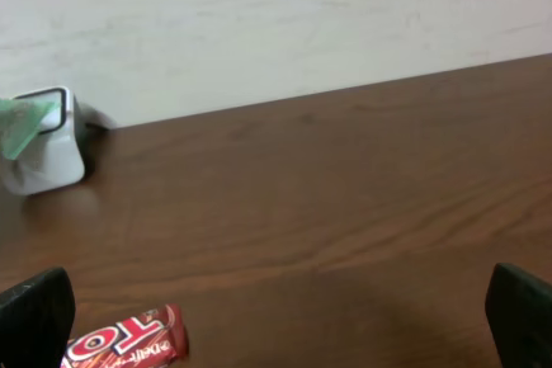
fingertip-to-light green packet distance (cm): 43.1
